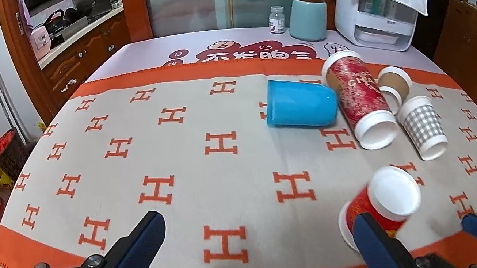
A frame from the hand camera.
Q: Confirm or deny: the blue cup near [305, 104] is wider than 3 cm. Return a boolean.
A: True
Q: Tell me the distance between the orange-and-grey cloth near [254, 267] and the tall red cup near [366, 109]. I need it in centimetres. Leave out the unit.
A: 24.5
Q: From the camera, how far is the tall red cup near [366, 109]? I need it in centimetres. Leave out the unit.
A: 28.1
